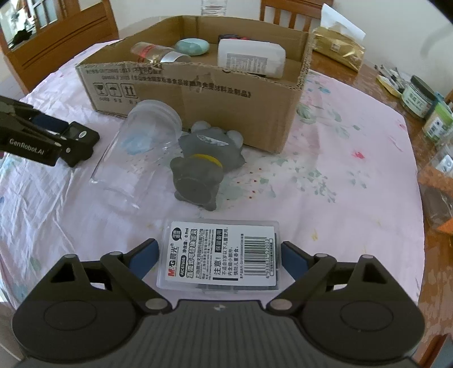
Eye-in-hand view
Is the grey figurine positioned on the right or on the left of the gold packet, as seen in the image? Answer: Left.
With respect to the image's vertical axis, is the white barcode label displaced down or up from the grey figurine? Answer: Down.
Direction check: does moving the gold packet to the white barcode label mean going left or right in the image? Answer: Left.
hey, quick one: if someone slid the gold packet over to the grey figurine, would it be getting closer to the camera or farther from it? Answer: Closer.
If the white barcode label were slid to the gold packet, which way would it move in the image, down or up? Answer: Up.
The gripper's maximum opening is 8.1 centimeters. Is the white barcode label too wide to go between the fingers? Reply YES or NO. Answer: NO.
